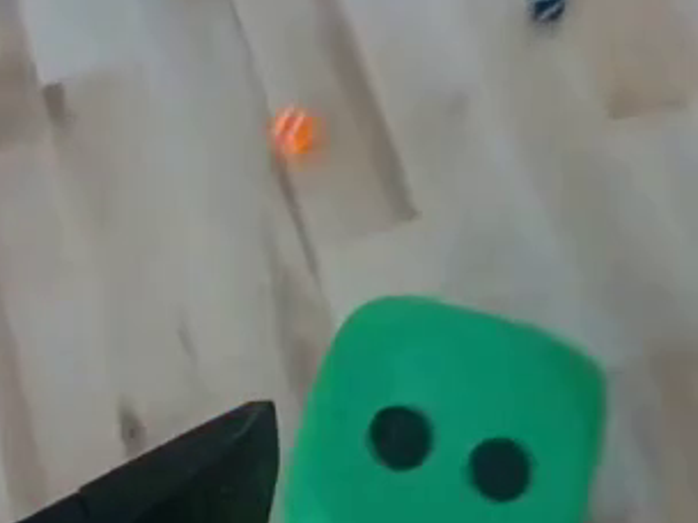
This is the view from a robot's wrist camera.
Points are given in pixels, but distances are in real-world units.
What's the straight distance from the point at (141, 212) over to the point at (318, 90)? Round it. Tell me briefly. approx 9 centimeters
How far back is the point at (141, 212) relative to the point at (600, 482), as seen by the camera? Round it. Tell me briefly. About 6 centimeters further away.
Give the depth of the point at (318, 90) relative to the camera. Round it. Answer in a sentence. It's 32 centimeters away.
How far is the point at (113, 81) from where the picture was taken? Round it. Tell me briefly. Roughly 33 centimeters.
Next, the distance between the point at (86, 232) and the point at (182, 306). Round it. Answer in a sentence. I get 5 centimeters.
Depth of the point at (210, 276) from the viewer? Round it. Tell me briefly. Roughly 30 centimeters.
